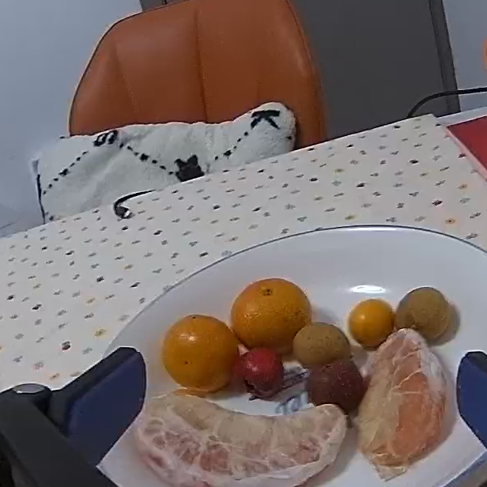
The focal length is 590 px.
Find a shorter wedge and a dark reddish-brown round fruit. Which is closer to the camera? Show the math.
Shorter wedge: pixel (403, 409), depth ≈ 22.5 cm
Dark reddish-brown round fruit: pixel (334, 384), depth ≈ 24.9 cm
Comparison: 22.5 < 24.9
Closer to the camera: shorter wedge
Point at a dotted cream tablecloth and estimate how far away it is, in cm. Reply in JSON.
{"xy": [281, 200], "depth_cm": 48.9}
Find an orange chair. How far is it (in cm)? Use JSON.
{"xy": [201, 58], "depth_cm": 98.8}
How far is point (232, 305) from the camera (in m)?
0.302
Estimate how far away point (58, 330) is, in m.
0.385
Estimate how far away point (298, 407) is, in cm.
26.5
